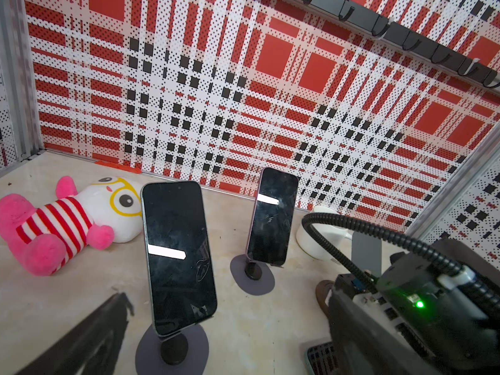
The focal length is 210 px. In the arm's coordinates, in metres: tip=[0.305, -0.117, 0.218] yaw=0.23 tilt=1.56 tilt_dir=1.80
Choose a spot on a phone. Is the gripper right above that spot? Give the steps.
Phone: at (178, 250)
Spot straight below the gripper: below the image
Error right in the image ≈ -0.027 m
Error up in the image ≈ 0.116 m
Image right, in the arm's axes = (cos(yaw), sin(yaw)) = (cos(0.23), sin(0.23)) = (0.974, 0.228)
Image up, in the arm's axes = (-sin(yaw), cos(yaw)) = (-0.228, 0.974)
Move = error right * image right + error up * image up = -0.027 * (0.974, 0.228) + 0.116 * (-0.228, 0.974) = (-0.053, 0.107) m
New position = tip + move = (0.305, -0.117) + (-0.053, 0.107) = (0.252, -0.010) m
Distance to move = sqrt((-0.053)^2 + 0.107^2) = 0.119 m
Lined up (within 0.02 m)? 0.119 >= 0.02, so no
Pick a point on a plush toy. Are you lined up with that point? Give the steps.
Plush toy: at (95, 217)
Spot straight below the gripper: below the image
Error right in the image ≈ -0.157 m
Error up in the image ≈ 0.198 m
Image right, in the arm's axes = (cos(yaw), sin(yaw)) = (cos(0.23), sin(0.23)) = (0.974, 0.228)
Image up, in the arm's axes = (-sin(yaw), cos(yaw)) = (-0.228, 0.974)
Move = error right * image right + error up * image up = -0.157 * (0.974, 0.228) + 0.198 * (-0.228, 0.974) = (-0.198, 0.157) m
New position = tip + move = (0.305, -0.117) + (-0.198, 0.157) = (0.107, 0.040) m
Distance to move = sqrt((-0.198)^2 + 0.157^2) = 0.253 m
Lined up (within 0.02 m)? 0.253 >= 0.02, so no
